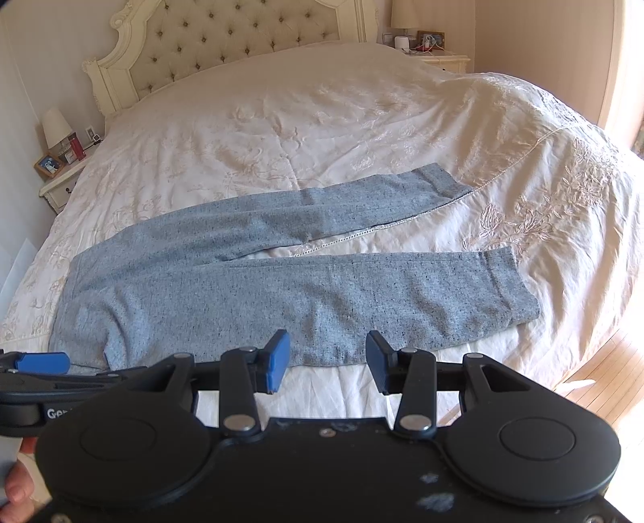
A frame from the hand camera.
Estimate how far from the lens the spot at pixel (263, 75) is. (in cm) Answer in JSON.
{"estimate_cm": 119.0}
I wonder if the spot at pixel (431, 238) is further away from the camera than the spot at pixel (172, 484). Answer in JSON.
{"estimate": true}
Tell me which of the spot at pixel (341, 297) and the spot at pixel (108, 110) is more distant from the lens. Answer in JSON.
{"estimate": "spot at pixel (108, 110)"}
